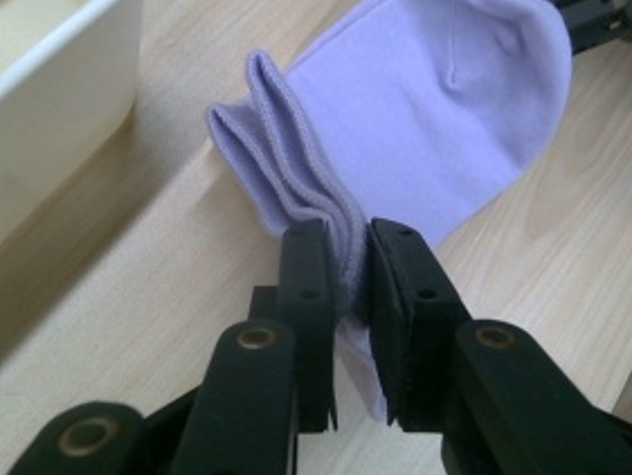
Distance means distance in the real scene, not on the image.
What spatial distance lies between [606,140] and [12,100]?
0.232 meters

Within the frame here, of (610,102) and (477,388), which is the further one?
(610,102)

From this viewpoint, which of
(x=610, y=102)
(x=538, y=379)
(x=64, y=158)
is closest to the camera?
(x=538, y=379)

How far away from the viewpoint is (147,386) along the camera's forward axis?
146mm

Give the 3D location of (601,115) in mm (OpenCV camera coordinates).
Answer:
(129, -55, 223)

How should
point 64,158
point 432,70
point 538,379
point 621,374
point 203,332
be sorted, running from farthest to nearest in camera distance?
point 621,374
point 432,70
point 203,332
point 64,158
point 538,379

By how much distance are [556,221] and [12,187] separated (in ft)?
0.643

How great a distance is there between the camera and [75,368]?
0.140 m

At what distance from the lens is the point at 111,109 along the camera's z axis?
0.427 feet

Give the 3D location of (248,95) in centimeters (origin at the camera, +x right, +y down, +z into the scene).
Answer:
(-2.3, -4.7, 16.0)

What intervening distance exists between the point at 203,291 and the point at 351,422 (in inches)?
2.62

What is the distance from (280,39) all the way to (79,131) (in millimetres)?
87

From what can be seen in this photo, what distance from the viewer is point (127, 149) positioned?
0.506ft

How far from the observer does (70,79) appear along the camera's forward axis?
0.299 ft

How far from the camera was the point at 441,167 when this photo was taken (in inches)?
6.98

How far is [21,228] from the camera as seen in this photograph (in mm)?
141

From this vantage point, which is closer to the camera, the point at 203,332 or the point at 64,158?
the point at 64,158

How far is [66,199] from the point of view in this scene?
14.6cm

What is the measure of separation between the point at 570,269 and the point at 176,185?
6.32 inches

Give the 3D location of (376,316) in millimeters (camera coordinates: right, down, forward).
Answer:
(12, 15, 97)

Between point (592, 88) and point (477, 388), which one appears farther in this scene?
point (592, 88)

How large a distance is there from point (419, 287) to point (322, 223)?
3.2 cm

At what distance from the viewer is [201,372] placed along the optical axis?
15.2cm
